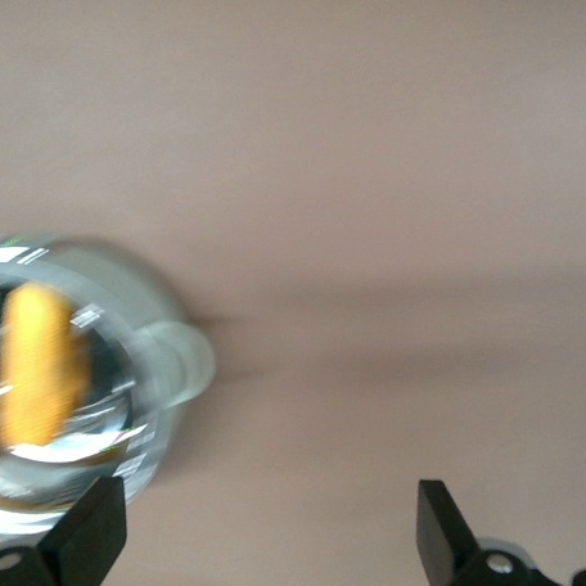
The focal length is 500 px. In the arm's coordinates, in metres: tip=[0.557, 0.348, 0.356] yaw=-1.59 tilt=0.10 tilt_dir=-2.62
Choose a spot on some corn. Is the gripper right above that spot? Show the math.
Corn: pixel (43, 366)
Going straight down, the gripper lands at: (276, 297)
Error right in the image ~ -0.211 m
Error up in the image ~ -0.045 m
Image right, in the arm's axes = (cos(yaw), sin(yaw)) = (cos(-1.59), sin(-1.59)) = (-0.019, -1.000)
Image up, in the arm's axes = (-sin(yaw), cos(yaw)) = (1.000, -0.019)
Move = error right * image right + error up * image up = -0.211 * (-0.019, -1.000) + (-0.045) * (1.000, -0.019) = (-0.041, 0.212) m
New position = tip + move = (0.557, 0.348) + (-0.041, 0.212) = (0.516, 0.560) m
Length of the move = sqrt((-0.041)**2 + 0.212**2) = 0.216 m
Lined up (within 0.02 m)? 0.216 >= 0.02, so no
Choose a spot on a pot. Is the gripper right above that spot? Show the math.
Pot: pixel (145, 328)
Going straight down, the gripper lands at: (276, 297)
Error right in the image ~ -0.113 m
Error up in the image ~ -0.008 m
Image right, in the arm's axes = (cos(yaw), sin(yaw)) = (cos(-1.59), sin(-1.59)) = (-0.019, -1.000)
Image up, in the arm's axes = (-sin(yaw), cos(yaw)) = (1.000, -0.019)
Move = error right * image right + error up * image up = -0.113 * (-0.019, -1.000) + (-0.008) * (1.000, -0.019) = (-0.006, 0.113) m
New position = tip + move = (0.557, 0.348) + (-0.006, 0.113) = (0.551, 0.461) m
Length of the move = sqrt((-0.006)**2 + 0.113**2) = 0.113 m
Lined up (within 0.02 m)? 0.113 >= 0.02, so no
